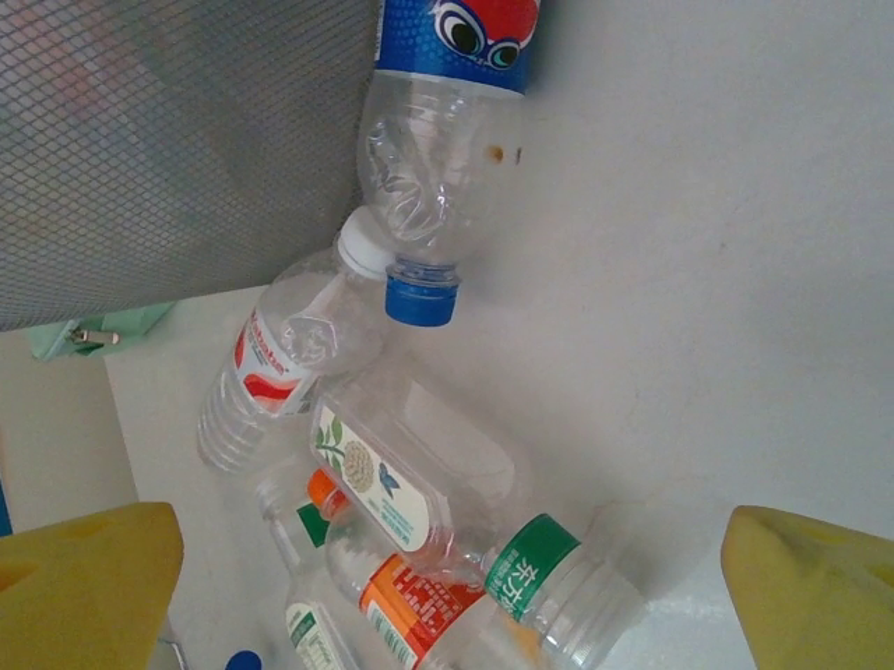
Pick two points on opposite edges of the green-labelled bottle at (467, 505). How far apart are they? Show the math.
Actual size ≈ 15.7 cm
Edge pixels: (336, 380), (612, 645)
Apparent size = √((612 - 336)² + (645 - 380)²) = 383 px
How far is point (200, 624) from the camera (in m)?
0.63
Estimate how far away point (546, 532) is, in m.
0.21
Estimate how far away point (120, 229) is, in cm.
19.5
